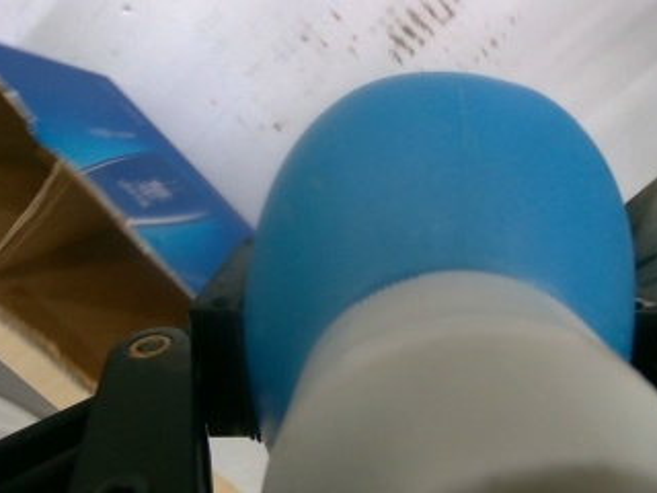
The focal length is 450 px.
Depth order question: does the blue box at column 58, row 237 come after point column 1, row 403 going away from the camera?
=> no
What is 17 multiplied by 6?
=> 102
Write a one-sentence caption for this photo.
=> A black gripper holds a blue and white object beside an open cardboard box on a white surface.
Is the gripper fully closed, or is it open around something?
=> Open around an object
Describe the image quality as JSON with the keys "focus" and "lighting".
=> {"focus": "soft and slightly blurry", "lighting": "bright and fairly even"}
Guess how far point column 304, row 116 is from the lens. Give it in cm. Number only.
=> 38.7
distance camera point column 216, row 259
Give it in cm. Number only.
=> 30.8
